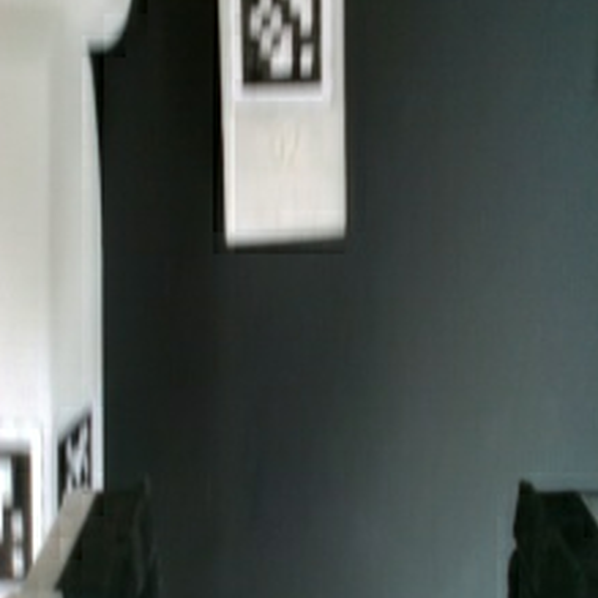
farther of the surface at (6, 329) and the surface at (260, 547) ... The surface at (260, 547).
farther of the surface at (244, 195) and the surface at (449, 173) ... The surface at (449, 173).
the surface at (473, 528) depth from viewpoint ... 14.4 cm.
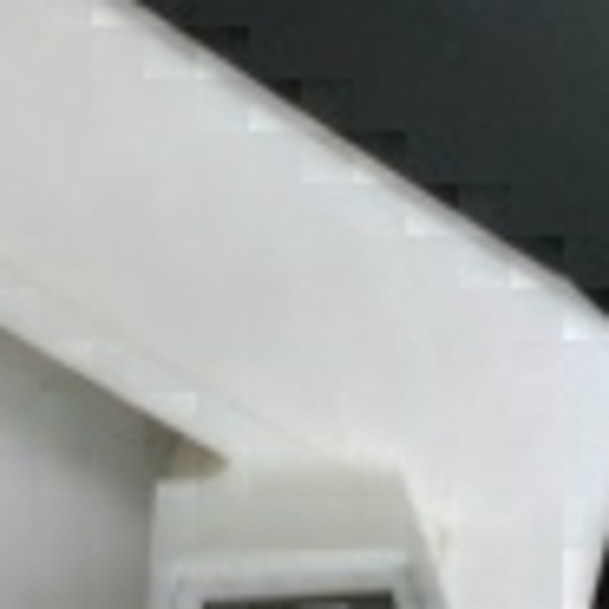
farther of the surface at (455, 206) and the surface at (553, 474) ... The surface at (455, 206).
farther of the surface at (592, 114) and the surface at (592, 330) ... The surface at (592, 114).
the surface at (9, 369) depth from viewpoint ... 15.1 cm.
